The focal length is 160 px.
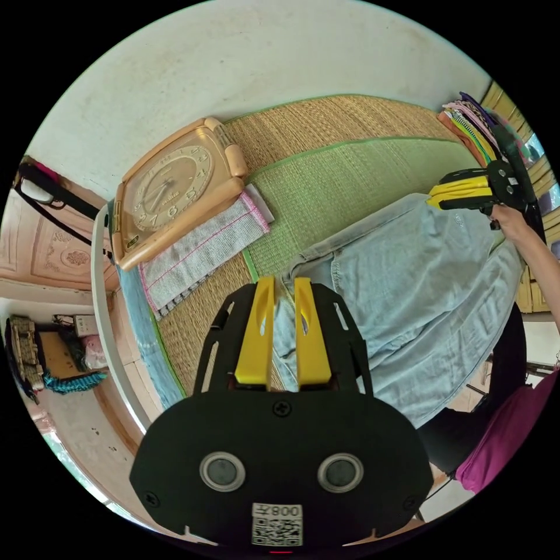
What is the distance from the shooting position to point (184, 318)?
1.351 ft

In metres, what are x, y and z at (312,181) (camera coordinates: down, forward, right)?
(-0.296, 0.412, 0.090)

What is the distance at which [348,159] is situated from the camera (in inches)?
16.11

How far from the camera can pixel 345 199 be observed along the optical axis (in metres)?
0.402

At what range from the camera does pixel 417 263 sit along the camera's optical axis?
1.203 feet

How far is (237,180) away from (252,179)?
4.73 inches

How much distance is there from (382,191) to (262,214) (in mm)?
372

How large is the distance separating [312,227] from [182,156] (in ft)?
1.765

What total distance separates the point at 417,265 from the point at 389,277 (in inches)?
4.25

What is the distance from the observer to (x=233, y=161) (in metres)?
0.338

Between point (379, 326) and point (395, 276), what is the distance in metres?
0.143

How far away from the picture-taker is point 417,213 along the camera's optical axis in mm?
369

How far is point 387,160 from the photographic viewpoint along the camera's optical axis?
1.315 ft

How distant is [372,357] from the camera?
0.331 m

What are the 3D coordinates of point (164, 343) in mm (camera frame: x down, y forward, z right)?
(180, 408, -359)

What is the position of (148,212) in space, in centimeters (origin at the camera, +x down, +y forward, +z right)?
(-23.7, 39.8, -43.6)

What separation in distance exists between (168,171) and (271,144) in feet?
1.234

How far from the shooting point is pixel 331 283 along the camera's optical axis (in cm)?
36.9
